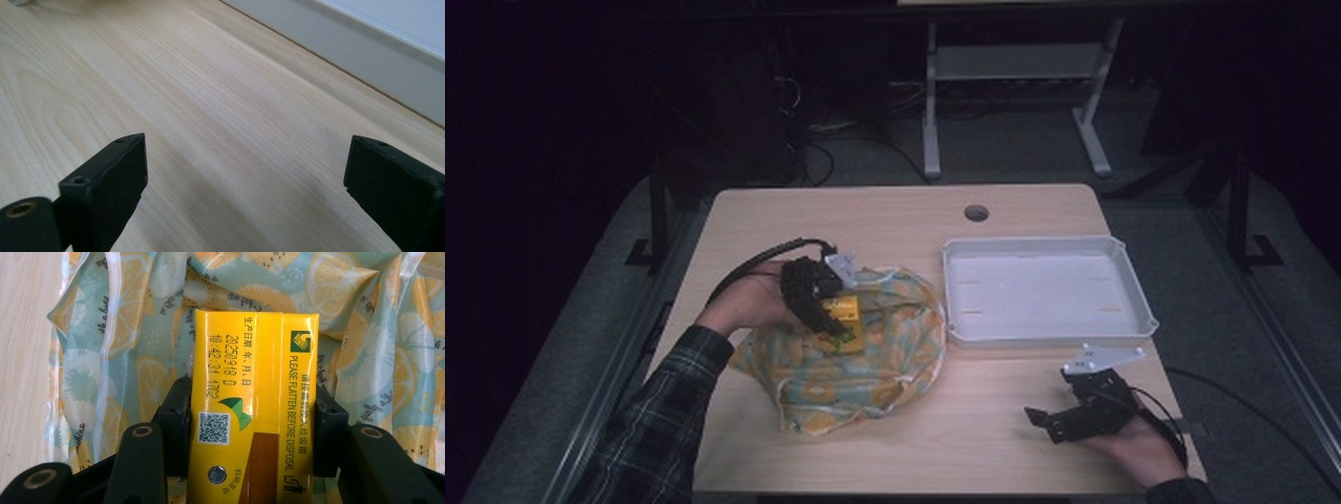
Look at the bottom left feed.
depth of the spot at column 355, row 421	0.120 m.
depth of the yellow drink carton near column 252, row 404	0.076 m.
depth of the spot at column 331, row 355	0.177 m.
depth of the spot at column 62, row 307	0.127 m.
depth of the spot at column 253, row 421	0.076 m.
